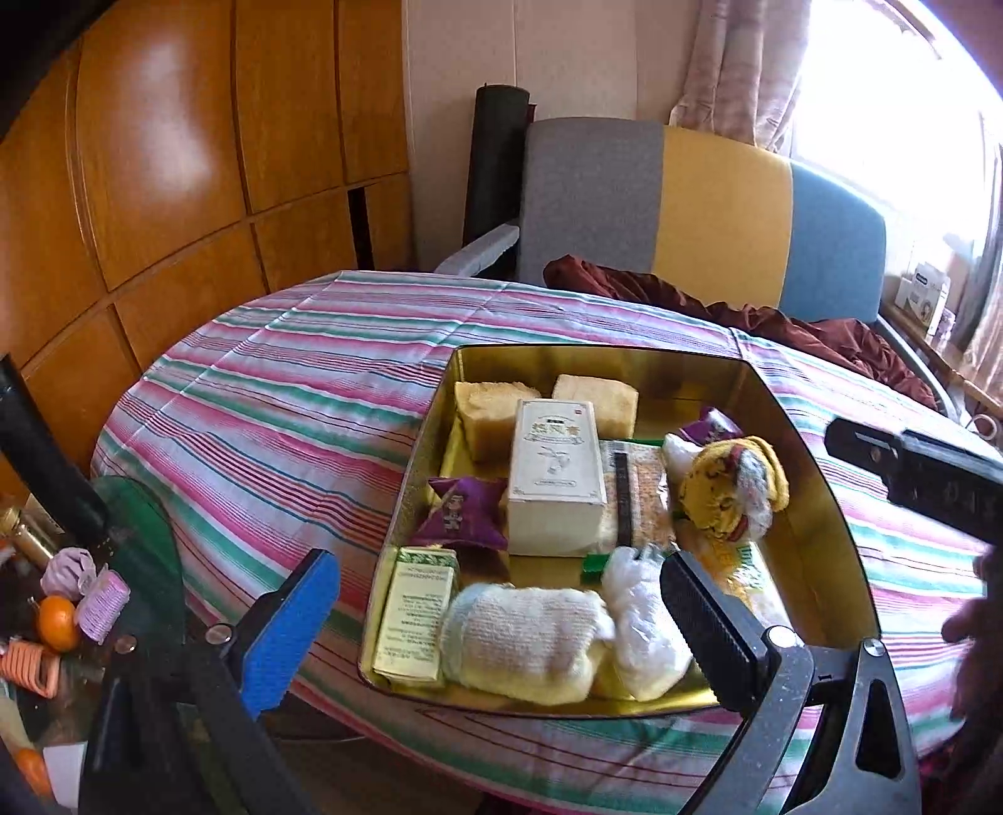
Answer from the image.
### Suppose the striped cloth at 283,389 moved straight down the image without any sideways drift. Would it end up in the right half of the frame?
no

### Sharing only one half of the picture, left or right, which half would mostly show the striped cloth at 283,389?
left

